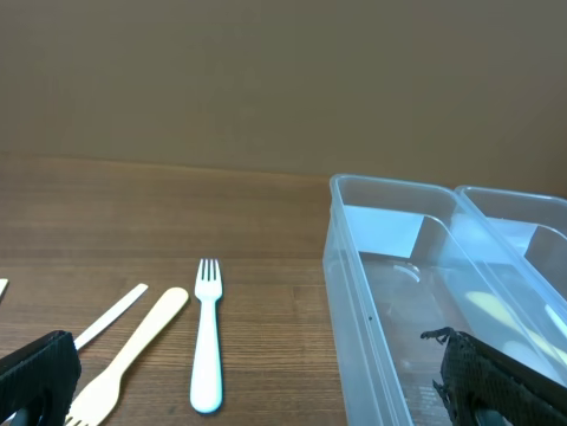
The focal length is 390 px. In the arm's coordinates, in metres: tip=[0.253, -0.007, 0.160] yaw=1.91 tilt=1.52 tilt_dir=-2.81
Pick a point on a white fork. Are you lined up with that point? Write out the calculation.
White fork: pixel (207, 361)
Going straight down, the gripper lands: below the picture
Error right in the picture ≈ -0.022 m
Error up in the picture ≈ 0.133 m
Picture right, in the arm's axes = (cos(yaw), sin(yaw)) = (cos(1.91), sin(1.91)) = (-0.333, 0.943)
Picture up, in the arm's axes = (-sin(yaw), cos(yaw)) = (-0.943, -0.333)
Move = error right × picture right + error up × picture up = -0.022 × (-0.333, 0.943) + 0.133 × (-0.943, -0.333) = (-0.118, -0.065) m
Target = tip + move = (0.253, -0.007) + (-0.118, -0.065) = (0.135, -0.072) m
Length of the move = √((-0.118)² + (-0.065)²) = 0.135 m
Lined up (within 0.02 m)? 0.135 ≥ 0.02, so no
